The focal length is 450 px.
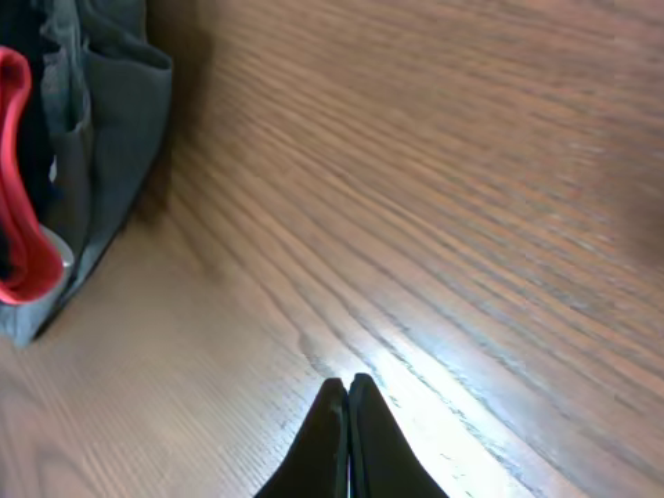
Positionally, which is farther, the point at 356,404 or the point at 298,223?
the point at 298,223

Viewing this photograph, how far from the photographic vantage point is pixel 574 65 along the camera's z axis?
173 millimetres

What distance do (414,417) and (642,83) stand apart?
0.529ft

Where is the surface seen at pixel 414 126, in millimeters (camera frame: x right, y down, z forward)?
(39, -57, 209)

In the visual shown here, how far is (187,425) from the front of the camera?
0.277 meters

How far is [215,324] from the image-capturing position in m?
0.270

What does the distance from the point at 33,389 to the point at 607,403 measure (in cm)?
41.7

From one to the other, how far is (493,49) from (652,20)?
57 mm

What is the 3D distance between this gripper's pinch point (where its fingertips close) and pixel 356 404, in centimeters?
1.8

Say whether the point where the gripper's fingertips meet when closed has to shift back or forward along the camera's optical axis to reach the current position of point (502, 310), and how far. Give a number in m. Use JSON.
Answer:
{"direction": "forward", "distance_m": 0.087}

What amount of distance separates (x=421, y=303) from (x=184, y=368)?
16.2cm

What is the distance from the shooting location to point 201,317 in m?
0.277

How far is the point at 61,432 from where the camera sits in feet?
1.152

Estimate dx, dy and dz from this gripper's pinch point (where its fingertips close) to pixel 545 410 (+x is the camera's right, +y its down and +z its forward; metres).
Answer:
(0.080, 0.028, 0.076)

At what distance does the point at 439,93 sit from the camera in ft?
0.665

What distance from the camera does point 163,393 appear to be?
11.42 inches

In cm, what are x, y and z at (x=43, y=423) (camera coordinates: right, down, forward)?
(-23.3, 14.2, 36.7)

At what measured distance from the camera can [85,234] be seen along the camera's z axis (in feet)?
0.980

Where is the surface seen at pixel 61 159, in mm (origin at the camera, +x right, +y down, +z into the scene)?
(-153, -50, 256)

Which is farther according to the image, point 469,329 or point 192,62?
point 192,62

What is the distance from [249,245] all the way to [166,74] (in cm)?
11.9

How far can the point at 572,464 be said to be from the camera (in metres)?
0.165

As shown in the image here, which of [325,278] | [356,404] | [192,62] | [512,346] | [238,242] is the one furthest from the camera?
[192,62]

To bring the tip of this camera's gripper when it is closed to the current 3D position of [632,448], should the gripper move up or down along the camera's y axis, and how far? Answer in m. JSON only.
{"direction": "down", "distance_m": 0.037}

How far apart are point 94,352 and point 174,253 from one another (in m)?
0.111

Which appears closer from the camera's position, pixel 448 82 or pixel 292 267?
pixel 448 82

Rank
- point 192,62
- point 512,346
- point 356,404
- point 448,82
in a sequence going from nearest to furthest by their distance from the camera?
point 356,404, point 512,346, point 448,82, point 192,62
